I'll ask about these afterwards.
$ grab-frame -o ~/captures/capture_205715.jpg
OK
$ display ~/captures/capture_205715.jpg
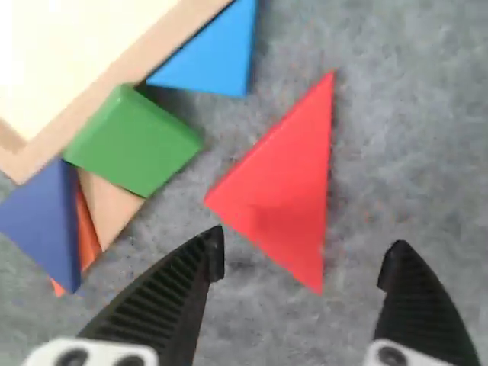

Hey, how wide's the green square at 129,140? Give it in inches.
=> about 1.4 inches
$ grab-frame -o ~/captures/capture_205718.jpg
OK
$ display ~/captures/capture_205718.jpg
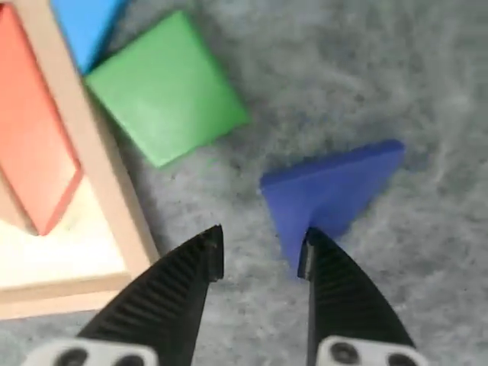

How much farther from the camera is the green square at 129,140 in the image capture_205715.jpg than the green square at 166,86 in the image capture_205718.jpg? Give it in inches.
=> 0.9 inches
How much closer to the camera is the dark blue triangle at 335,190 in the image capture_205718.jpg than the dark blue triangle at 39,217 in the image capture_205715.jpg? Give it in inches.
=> 0.8 inches
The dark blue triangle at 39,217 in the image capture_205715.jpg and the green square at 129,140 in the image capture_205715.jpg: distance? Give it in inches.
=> about 2.1 inches
